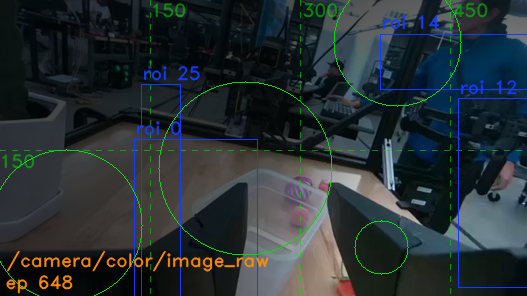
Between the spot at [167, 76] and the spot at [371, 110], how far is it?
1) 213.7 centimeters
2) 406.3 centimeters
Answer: 2
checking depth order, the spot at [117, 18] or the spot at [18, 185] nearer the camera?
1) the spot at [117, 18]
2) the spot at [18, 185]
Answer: 2
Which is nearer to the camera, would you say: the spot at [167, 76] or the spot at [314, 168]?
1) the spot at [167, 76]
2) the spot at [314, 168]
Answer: 2
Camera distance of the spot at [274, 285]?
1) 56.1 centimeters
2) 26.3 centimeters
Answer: 2
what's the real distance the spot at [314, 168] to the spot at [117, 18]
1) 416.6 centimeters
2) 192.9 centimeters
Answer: 1
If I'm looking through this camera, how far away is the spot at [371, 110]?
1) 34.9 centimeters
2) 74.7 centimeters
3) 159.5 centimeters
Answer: 2
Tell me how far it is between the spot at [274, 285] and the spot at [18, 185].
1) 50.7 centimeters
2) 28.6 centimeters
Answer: 2
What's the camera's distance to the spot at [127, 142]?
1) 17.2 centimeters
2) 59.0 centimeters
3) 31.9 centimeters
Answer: 2
